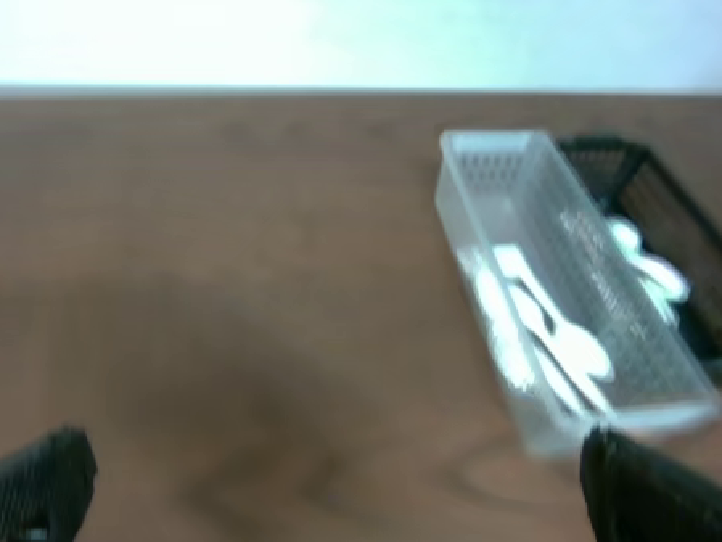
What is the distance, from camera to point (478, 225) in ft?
1.60

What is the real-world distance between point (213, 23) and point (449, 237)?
410 millimetres

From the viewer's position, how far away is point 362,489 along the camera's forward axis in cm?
40.7

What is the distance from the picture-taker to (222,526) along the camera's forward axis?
1.239ft

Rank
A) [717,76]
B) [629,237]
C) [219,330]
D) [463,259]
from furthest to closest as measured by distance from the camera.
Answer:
[717,76], [629,237], [463,259], [219,330]

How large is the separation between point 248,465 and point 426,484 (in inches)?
5.58

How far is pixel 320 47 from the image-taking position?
707 millimetres

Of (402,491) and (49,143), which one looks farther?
(49,143)

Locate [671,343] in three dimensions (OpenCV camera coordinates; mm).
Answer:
(246, 58, 426)

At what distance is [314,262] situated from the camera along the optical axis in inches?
21.74

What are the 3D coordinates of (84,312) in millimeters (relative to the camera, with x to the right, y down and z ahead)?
(-265, 40, 483)

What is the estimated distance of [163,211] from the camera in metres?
0.58

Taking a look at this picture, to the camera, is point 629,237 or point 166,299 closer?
point 166,299

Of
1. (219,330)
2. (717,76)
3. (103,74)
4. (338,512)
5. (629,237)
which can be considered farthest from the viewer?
(717,76)

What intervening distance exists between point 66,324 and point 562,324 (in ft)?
1.57

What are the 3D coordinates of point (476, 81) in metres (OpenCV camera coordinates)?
(0.171, -0.282, 0.784)

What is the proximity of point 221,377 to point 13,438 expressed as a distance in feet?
0.56

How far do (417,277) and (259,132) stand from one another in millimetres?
303

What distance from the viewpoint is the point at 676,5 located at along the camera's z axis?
741 mm

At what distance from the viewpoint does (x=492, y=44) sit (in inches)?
29.20

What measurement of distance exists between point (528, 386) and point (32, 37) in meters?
0.71

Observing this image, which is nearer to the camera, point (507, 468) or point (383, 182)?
point (507, 468)

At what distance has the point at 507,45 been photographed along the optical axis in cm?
74.7
